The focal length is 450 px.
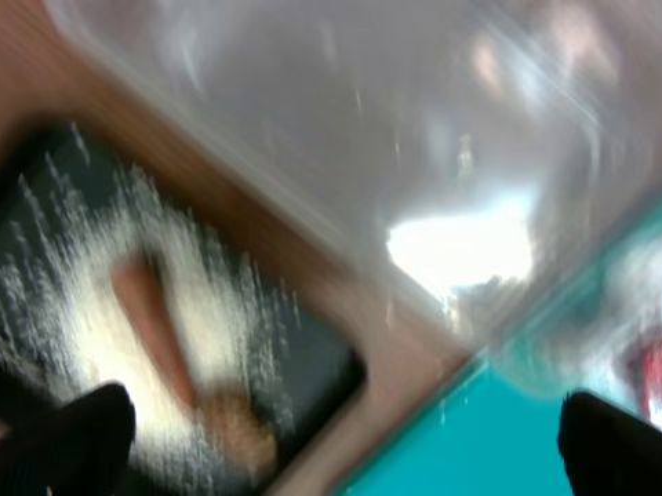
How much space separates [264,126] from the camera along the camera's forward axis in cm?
30.3

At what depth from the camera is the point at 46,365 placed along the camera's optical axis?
1.066 ft

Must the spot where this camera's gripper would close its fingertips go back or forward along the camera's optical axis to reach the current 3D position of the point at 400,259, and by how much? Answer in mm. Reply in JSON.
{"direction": "forward", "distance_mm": 221}

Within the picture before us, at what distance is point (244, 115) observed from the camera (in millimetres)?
302

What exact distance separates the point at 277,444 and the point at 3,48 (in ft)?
1.077

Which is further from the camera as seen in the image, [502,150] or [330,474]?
[330,474]

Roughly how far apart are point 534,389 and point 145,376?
0.931ft

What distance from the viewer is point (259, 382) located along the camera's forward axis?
0.327 meters

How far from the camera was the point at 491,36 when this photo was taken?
0.296 m

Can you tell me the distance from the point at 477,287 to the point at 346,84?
16.8 centimetres

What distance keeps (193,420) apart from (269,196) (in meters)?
0.169

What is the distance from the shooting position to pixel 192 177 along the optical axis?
310mm

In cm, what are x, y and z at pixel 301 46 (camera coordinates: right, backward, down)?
(-1.9, -29.7, -13.4)

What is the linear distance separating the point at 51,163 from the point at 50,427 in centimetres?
28.7

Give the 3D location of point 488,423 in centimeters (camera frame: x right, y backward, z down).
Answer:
(11.9, -33.1, 13.2)

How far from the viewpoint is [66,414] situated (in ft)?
0.254

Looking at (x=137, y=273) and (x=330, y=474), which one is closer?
(x=137, y=273)

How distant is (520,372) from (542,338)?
0.032 metres

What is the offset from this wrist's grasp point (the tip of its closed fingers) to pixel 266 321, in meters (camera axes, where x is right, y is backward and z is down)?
(-0.048, -0.226, 0.018)

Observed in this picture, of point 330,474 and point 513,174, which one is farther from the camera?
point 330,474

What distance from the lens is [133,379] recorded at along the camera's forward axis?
1.062ft

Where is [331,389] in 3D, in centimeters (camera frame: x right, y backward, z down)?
(0.1, -32.9, 10.4)

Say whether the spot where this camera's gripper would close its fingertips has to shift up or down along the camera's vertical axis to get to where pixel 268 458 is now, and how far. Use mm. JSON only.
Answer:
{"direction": "down", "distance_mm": 116}

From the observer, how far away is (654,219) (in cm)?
30.9

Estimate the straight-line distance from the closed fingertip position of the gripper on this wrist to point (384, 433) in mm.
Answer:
266
